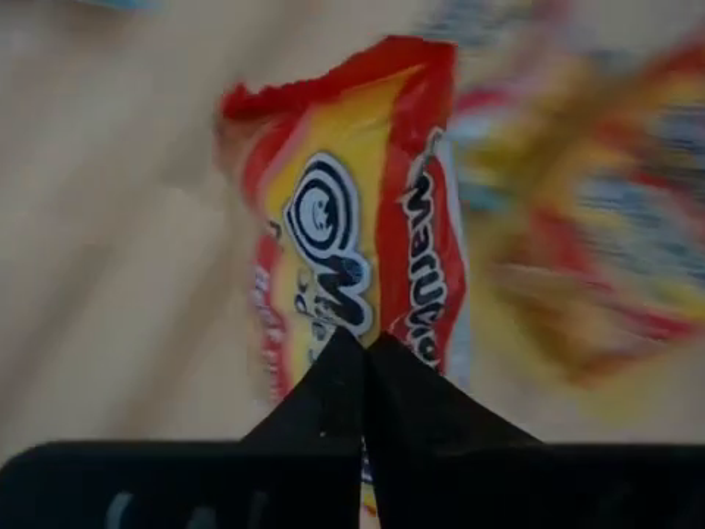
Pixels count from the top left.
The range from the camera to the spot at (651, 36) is 34.4 cm.
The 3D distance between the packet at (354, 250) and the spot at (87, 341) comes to 22.4 cm.
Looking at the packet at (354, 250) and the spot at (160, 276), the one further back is the spot at (160, 276).
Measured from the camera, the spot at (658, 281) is 35.0 cm away.
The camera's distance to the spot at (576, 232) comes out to 33.4 cm.
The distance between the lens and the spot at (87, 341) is 26.0 cm.
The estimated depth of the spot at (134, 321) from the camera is 26.6 cm.
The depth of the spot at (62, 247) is 25.6 cm.
